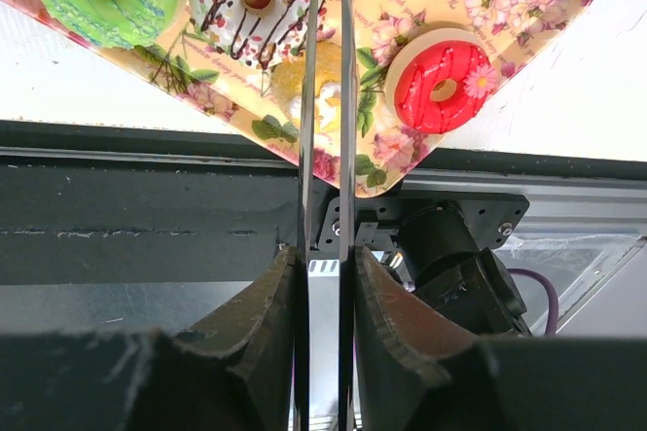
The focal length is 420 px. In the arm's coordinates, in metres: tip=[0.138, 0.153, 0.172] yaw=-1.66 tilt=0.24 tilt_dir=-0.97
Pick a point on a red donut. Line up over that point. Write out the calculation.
Red donut: pixel (441, 81)
Spot straight below the gripper: (285, 87)
Error right in the picture: about 0.095 m
Error up in the picture: about -0.002 m
Picture right, in the arm's axes = (cos(yaw), sin(yaw)) = (cos(-1.66), sin(-1.66)) = (-0.089, -0.996)
Picture up, in the arm's axes = (-sin(yaw), cos(yaw)) = (0.996, -0.089)
Move = error right * picture right + error up * picture up = 0.095 * (-0.089, -0.996) + (-0.002) * (0.996, -0.089) = (-0.010, -0.094) m
New position = tip + move = (0.138, 0.153) + (-0.010, -0.094) = (0.128, 0.059) m
Length of the move = sqrt((-0.010)^2 + (-0.094)^2) = 0.095 m
Already lined up (within 0.02 m)? 0.095 >= 0.02, so no
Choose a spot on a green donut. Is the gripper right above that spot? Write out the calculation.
Green donut: pixel (123, 22)
Spot straight below the gripper: (285, 87)
Error right in the picture: about -0.076 m
Error up in the picture: about 0.044 m
Picture right, in the arm's axes = (cos(yaw), sin(yaw)) = (cos(-1.66), sin(-1.66)) = (-0.089, -0.996)
Picture up, in the arm's axes = (-sin(yaw), cos(yaw)) = (0.996, -0.089)
Move = error right * picture right + error up * picture up = -0.076 * (-0.089, -0.996) + 0.044 * (0.996, -0.089) = (0.051, 0.072) m
New position = tip + move = (0.138, 0.153) + (0.051, 0.072) = (0.189, 0.225) m
Length of the move = sqrt(0.051^2 + 0.072^2) = 0.088 m
Lined up (within 0.02 m)? 0.088 >= 0.02, so no
